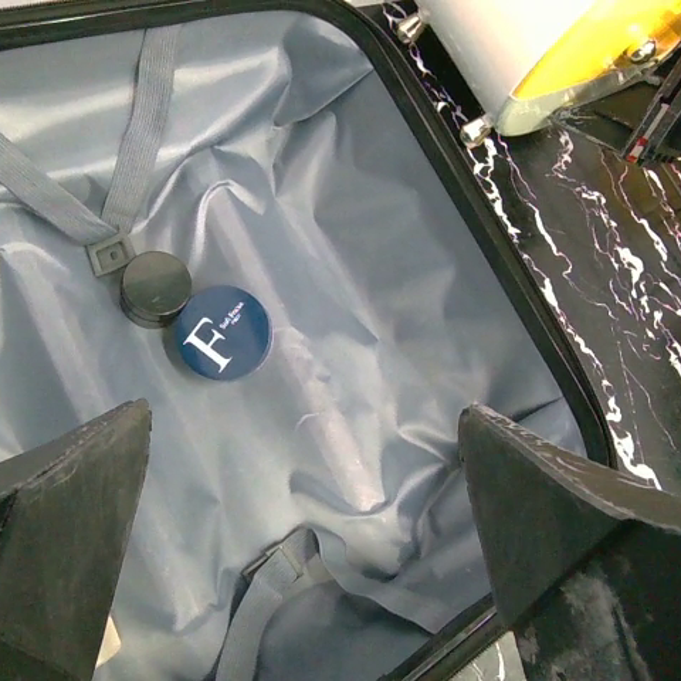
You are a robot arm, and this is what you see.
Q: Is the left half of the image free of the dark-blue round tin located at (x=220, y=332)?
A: no
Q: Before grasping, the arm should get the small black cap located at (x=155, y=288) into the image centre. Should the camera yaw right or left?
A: left
